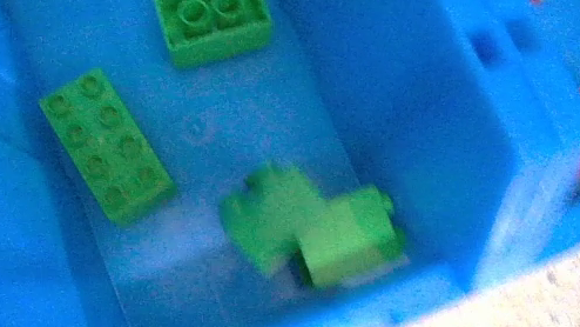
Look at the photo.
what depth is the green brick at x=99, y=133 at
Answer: 19.7 cm
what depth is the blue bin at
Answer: 14.0 cm
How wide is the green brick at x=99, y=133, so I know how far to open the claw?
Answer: 3.0 cm
